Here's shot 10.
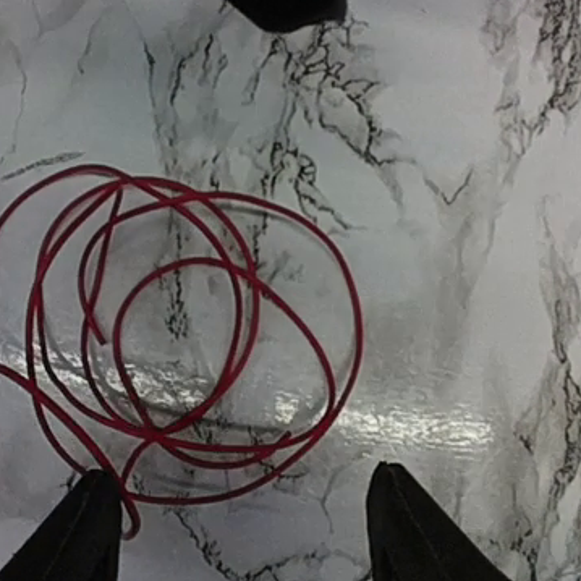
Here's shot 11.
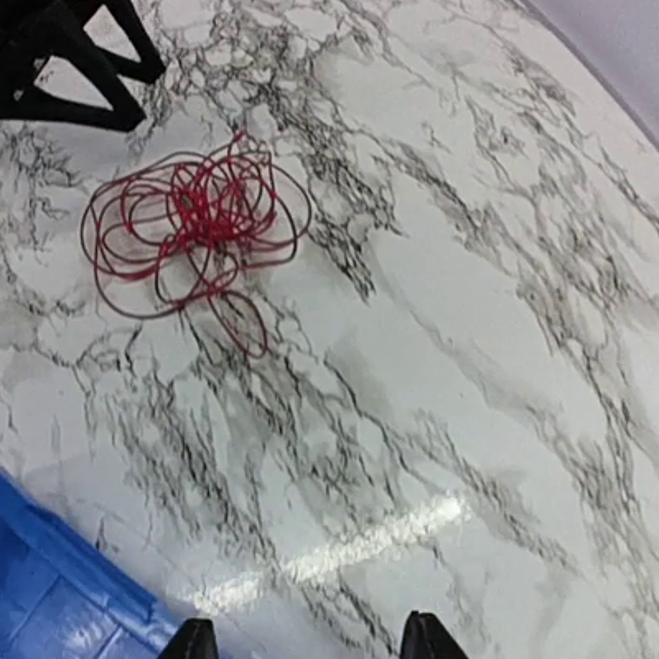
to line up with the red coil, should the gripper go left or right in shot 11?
Left.
